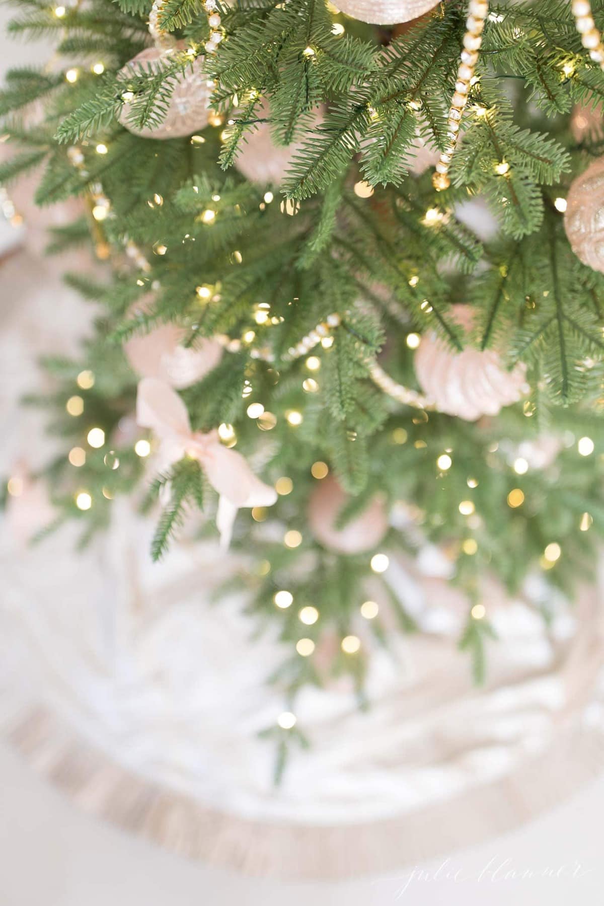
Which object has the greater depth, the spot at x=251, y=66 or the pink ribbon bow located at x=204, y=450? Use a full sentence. In this photo, of the spot at x=251, y=66 and the pink ribbon bow located at x=204, y=450, the more distant one is the pink ribbon bow located at x=204, y=450.
